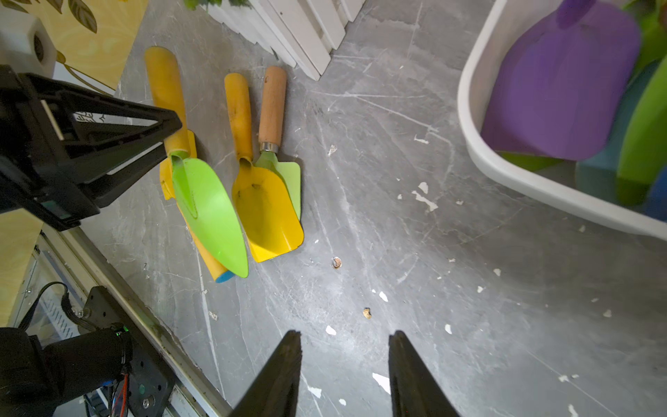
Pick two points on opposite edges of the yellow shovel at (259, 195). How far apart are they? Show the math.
Physical size ≈ 15.5 cm
Endpoints: (228, 111), (281, 254)
Size in the image = sqrt((281 - 228)^2 + (254 - 111)^2) = 153 px
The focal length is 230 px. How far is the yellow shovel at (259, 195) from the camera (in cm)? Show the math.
Depth = focal length * physical size / size in the image = 230 * 15.5 / 153 = 23.3 cm
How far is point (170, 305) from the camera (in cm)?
30.0
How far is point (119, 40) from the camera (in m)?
0.41
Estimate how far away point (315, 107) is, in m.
0.25
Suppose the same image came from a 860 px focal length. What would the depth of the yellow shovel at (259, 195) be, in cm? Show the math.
Depth = focal length * physical size / size in the image = 860 * 15.5 / 153 = 87.1 cm
